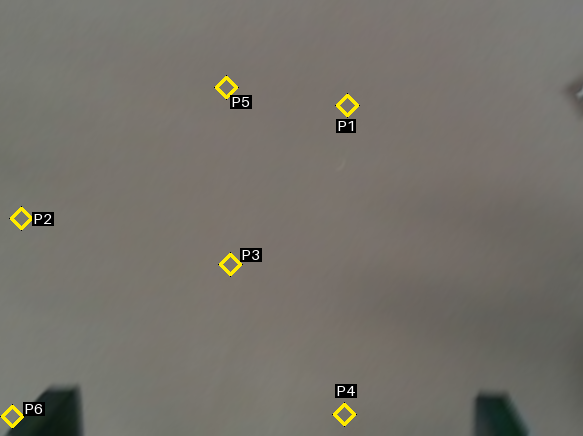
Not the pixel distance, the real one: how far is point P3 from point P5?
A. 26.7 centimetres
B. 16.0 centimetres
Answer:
B
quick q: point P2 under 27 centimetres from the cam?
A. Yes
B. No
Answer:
B
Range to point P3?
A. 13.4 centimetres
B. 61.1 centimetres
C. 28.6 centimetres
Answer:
B
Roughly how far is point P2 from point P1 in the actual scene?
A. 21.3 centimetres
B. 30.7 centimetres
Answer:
B
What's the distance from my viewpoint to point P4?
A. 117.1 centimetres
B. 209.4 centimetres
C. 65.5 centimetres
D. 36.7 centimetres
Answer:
C
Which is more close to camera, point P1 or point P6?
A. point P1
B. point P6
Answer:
A
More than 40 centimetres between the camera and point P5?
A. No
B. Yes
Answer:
B
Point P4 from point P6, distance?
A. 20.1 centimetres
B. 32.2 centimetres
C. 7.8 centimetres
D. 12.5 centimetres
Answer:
B
